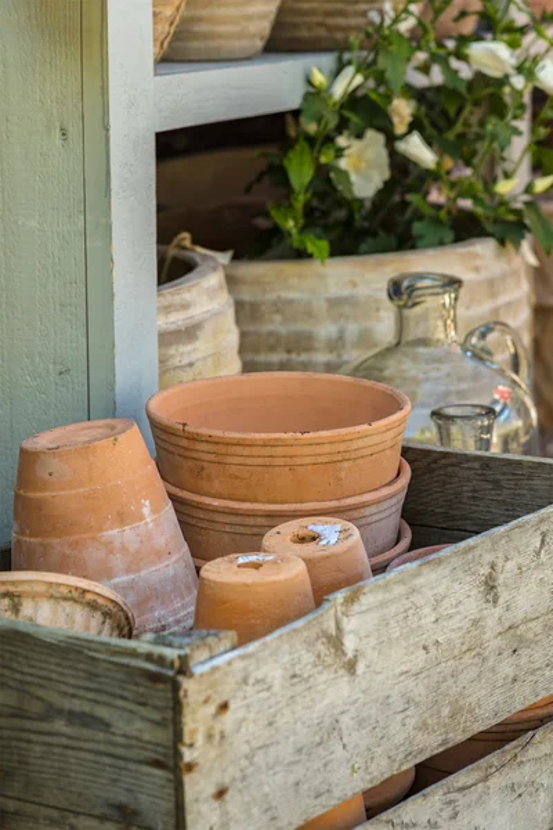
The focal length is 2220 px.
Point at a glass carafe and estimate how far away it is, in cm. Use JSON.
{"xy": [452, 364], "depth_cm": 209.3}
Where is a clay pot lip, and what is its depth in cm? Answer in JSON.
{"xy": [277, 436], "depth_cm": 162.8}
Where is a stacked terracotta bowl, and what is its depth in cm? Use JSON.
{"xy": [284, 458], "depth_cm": 163.5}
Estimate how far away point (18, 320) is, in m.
1.80
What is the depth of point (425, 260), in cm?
232.3
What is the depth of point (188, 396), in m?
1.79
